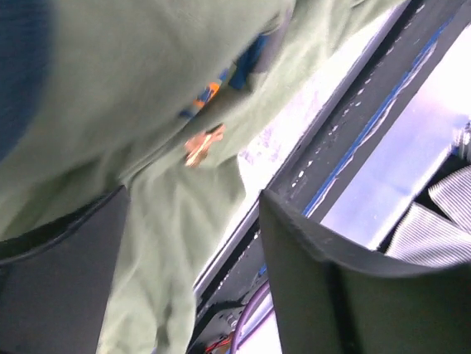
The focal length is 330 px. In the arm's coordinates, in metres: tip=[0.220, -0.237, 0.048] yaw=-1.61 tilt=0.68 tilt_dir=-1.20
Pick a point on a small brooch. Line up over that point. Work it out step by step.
Small brooch: pixel (203, 145)
Where the gripper would land: (164, 168)
Offset right in the image ≈ 0.026 m
Offset up in the image ≈ 0.003 m
Image right, in the arm's axes = (cos(yaw), sin(yaw)) = (cos(-1.61), sin(-1.61)) = (-0.039, -0.999)
Image up, in the arm's axes = (-sin(yaw), cos(yaw)) = (0.999, -0.039)
Move = offset right * image right + offset up * image up = 0.026 * (-0.039, -0.999) + 0.003 * (0.999, -0.039) = (0.002, -0.026) m
New position = tip + move = (0.220, -0.237) + (0.002, -0.026) = (0.222, -0.263) m
Length of the move = sqrt(0.002^2 + (-0.026)^2) = 0.026 m
Lined up already (within 0.02 m)? 0.026 >= 0.02, so no
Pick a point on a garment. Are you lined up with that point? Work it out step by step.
Garment: pixel (148, 55)
Where the gripper would land: (164, 168)
Offset right in the image ≈ -0.024 m
Offset up in the image ≈ 0.075 m
Image right, in the arm's axes = (cos(yaw), sin(yaw)) = (cos(-1.61), sin(-1.61)) = (-0.039, -0.999)
Image up, in the arm's axes = (-sin(yaw), cos(yaw)) = (0.999, -0.039)
Move = offset right * image right + offset up * image up = -0.024 * (-0.039, -0.999) + 0.075 * (0.999, -0.039) = (0.076, 0.021) m
New position = tip + move = (0.220, -0.237) + (0.076, 0.021) = (0.296, -0.216) m
Length of the move = sqrt(0.076^2 + 0.021^2) = 0.079 m
Lined up (within 0.02 m)? 0.079 >= 0.02, so no
